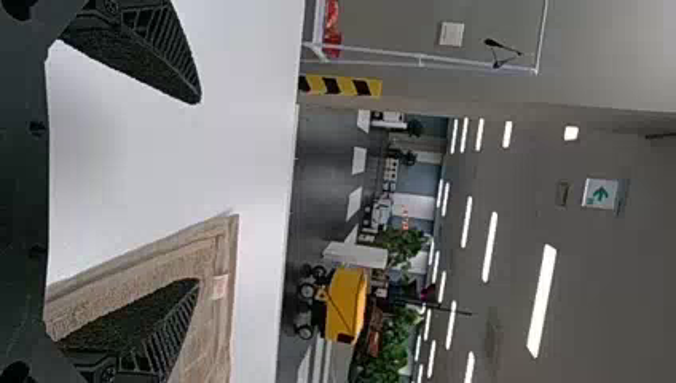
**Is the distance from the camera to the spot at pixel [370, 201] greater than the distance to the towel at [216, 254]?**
Yep.

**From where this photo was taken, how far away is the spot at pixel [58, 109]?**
About 0.20 metres.

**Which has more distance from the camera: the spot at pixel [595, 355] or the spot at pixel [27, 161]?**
The spot at pixel [595, 355].

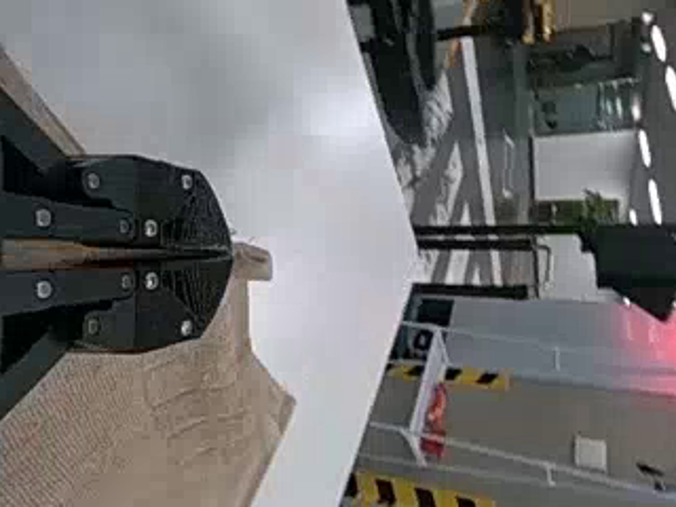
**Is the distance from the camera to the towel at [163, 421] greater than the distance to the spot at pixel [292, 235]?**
Nope.

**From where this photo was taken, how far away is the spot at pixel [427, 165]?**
About 3.55 metres.

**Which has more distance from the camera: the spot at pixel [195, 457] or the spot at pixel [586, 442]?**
The spot at pixel [586, 442].

